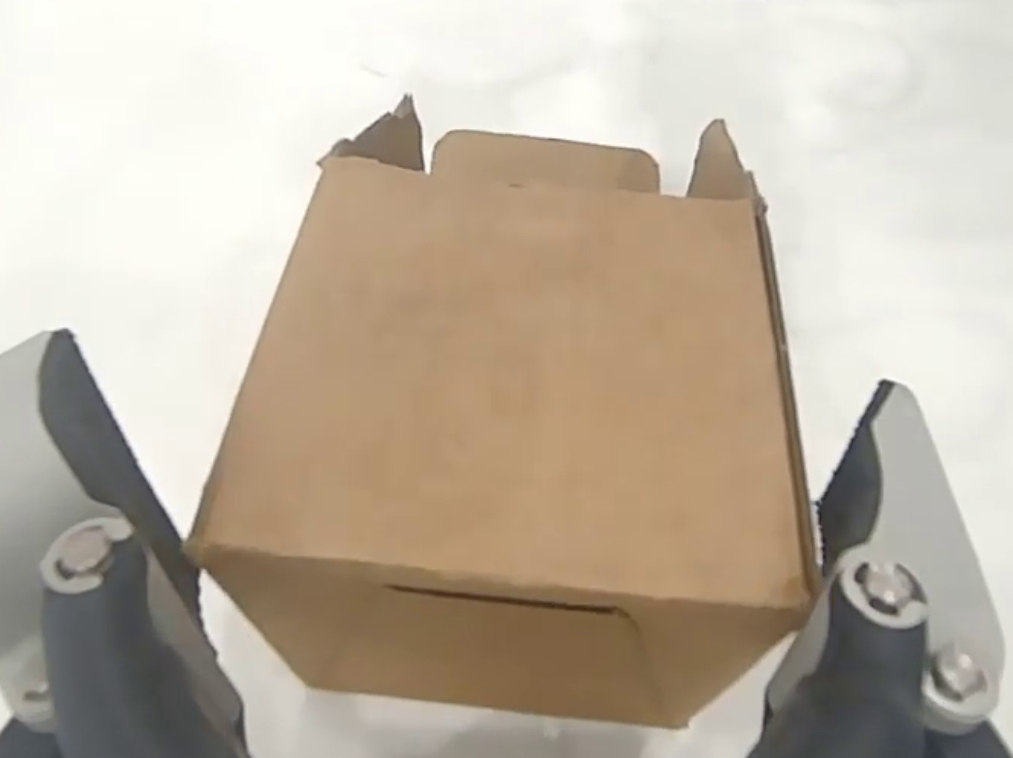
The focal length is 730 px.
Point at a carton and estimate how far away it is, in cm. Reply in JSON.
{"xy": [511, 390], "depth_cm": 9.8}
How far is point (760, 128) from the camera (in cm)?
28.1
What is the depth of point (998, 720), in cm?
15.4
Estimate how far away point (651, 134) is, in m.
0.275
